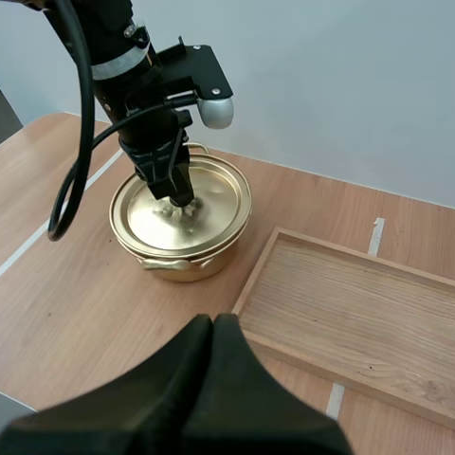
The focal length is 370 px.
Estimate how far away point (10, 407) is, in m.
0.368
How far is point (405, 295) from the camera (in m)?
0.442
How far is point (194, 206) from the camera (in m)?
0.450
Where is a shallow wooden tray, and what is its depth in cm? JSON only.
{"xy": [391, 331], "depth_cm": 41.2}
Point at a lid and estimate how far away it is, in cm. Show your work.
Pixel: (154, 227)
Opposite edges: (114, 232), (248, 186)
Apparent size = sqrt((248 - 114)**2 + (232 - 186)**2) = 142 px
True size ~ 17.0 cm
Depth = focal length * true size / apparent size = 370 * 17.0 / 142 = 44.3 cm
